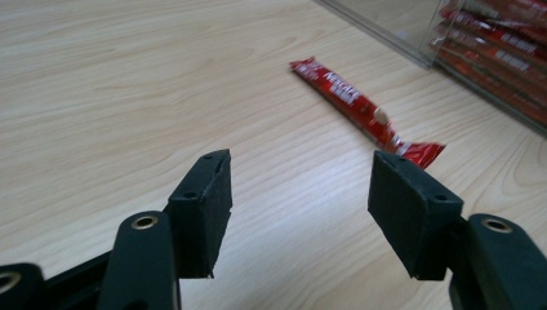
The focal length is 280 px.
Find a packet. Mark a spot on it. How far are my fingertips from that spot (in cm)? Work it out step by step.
Where the fingertips would meet: at (297, 173), depth ≈ 11.4 cm
Packet: at (364, 109), depth ≈ 19.7 cm
Ahead = object depth − fingertip depth = 19.7 − 11.4 = 8.3 cm
Right of the fingertips ≈ 5.4 cm
Down from the fingertips ≈ -4.0 cm
Distance = √(ahead² + right² + down²) = √(8.3² + 5.4² + (-4.0)²) = 10.7 cm
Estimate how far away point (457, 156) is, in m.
0.191
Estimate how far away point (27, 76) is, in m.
0.230
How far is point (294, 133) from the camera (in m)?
0.199
